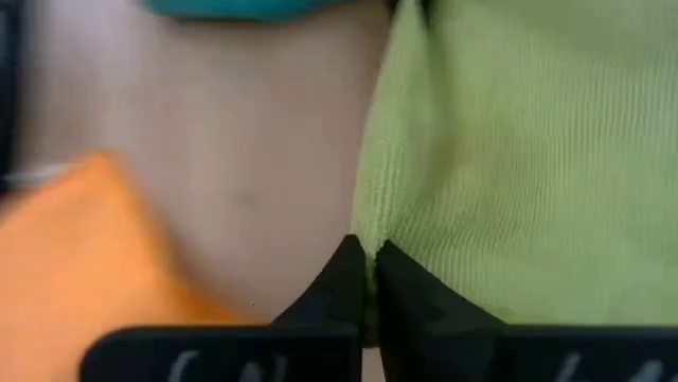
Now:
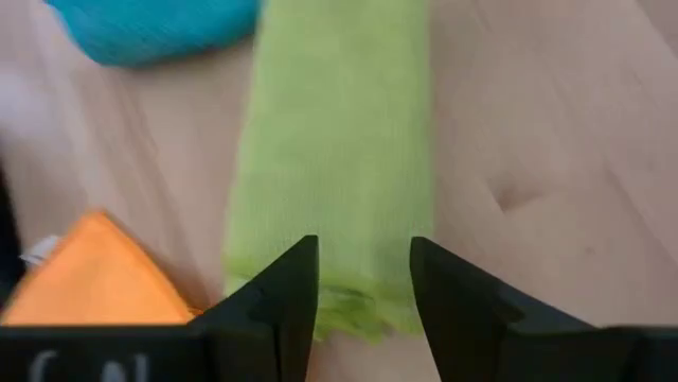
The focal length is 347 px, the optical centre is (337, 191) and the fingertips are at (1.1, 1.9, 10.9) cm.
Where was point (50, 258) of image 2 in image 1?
[42, 187]
